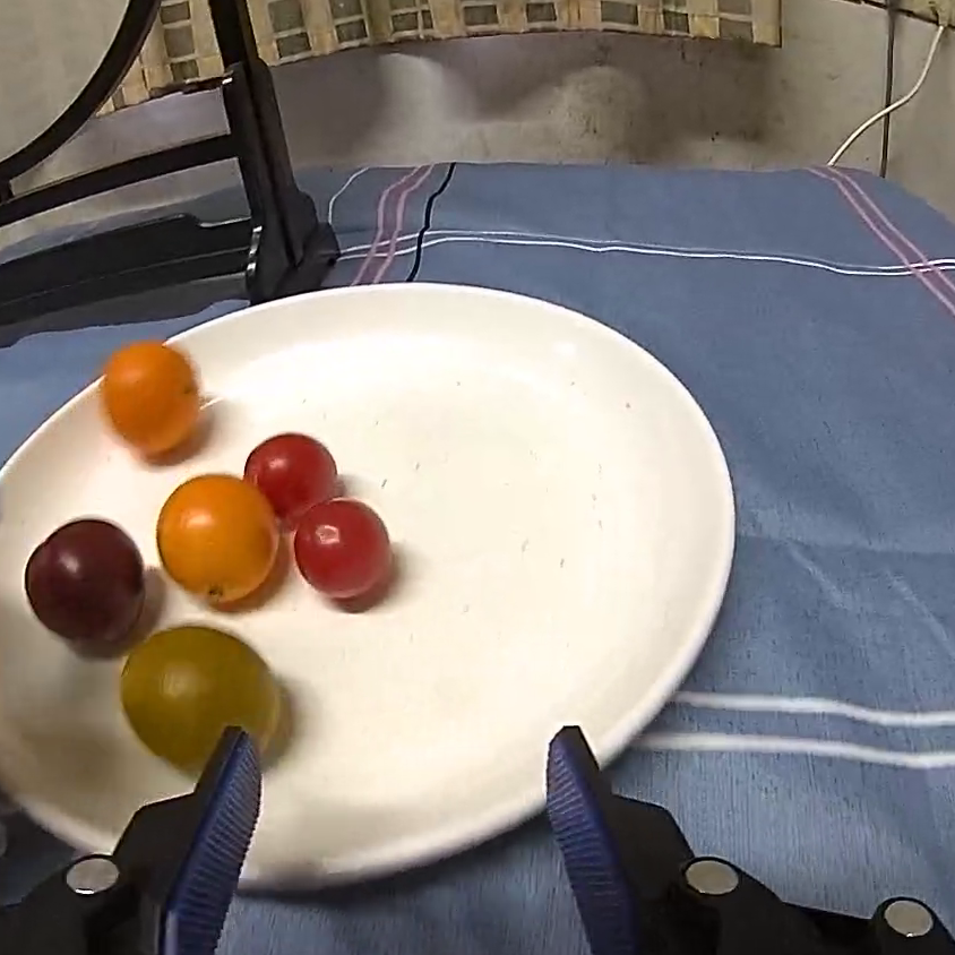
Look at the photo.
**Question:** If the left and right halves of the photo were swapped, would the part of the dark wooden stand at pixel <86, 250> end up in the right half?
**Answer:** yes

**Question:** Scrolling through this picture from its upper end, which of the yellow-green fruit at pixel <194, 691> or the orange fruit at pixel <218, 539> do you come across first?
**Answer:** the orange fruit

